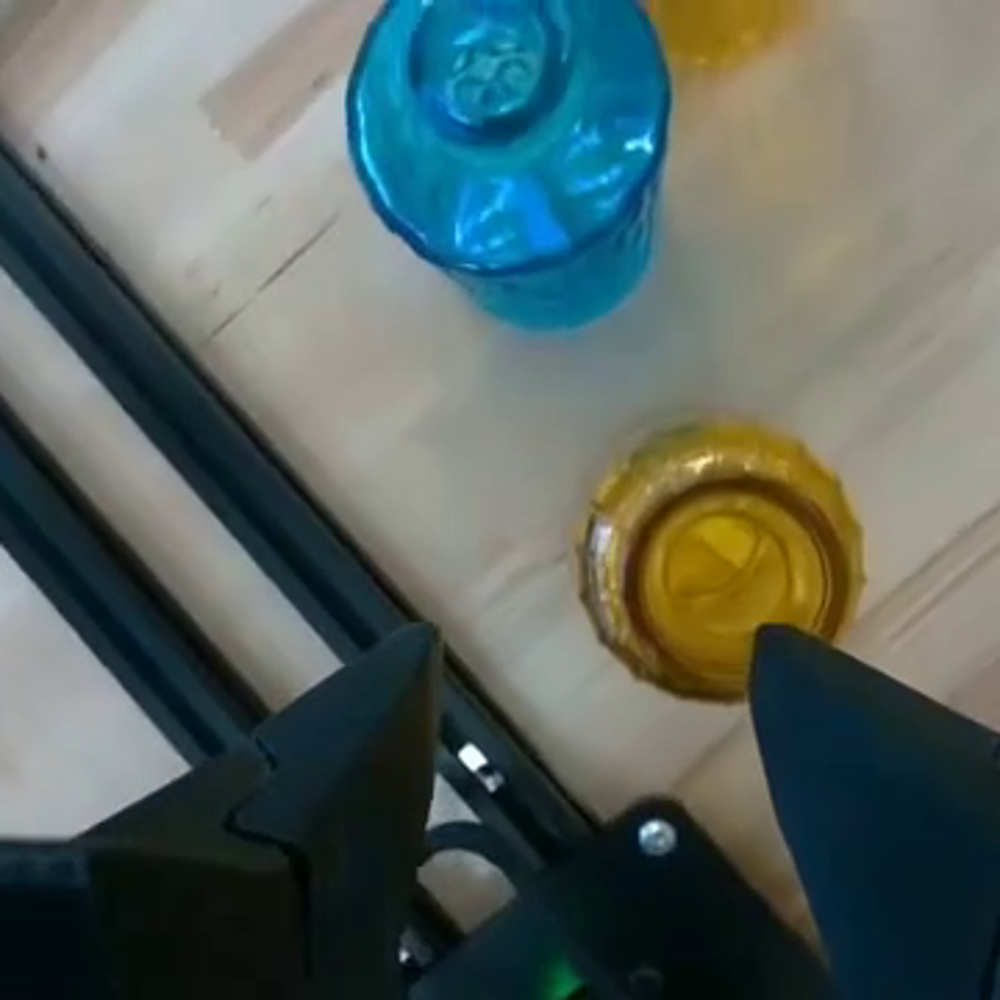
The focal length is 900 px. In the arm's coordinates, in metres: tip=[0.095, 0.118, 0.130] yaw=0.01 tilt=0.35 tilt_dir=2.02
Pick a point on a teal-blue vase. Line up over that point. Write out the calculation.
Teal-blue vase: pixel (506, 87)
Going straight down, the gripper lands at: (630, 603)
Error right in the image ≈ -0.022 m
Error up in the image ≈ 0.092 m
Image right, in the arm's axes = (cos(yaw), sin(yaw)) = (cos(0.01), sin(0.01)) = (1.000, 0.010)
Image up, in the arm's axes = (-sin(yaw), cos(yaw)) = (-0.010, 1.000)
Move = error right * image right + error up * image up = -0.022 * (1.000, 0.010) + 0.092 * (-0.010, 1.000) = (-0.023, 0.092) m
Target = tip + move = (0.095, 0.118) + (-0.023, 0.092) = (0.072, 0.210) m
Length of the move = sqrt((-0.023)^2 + 0.092^2) = 0.095 m
Lined up before moving (within 0.02 m)? 0.095 >= 0.02, so no
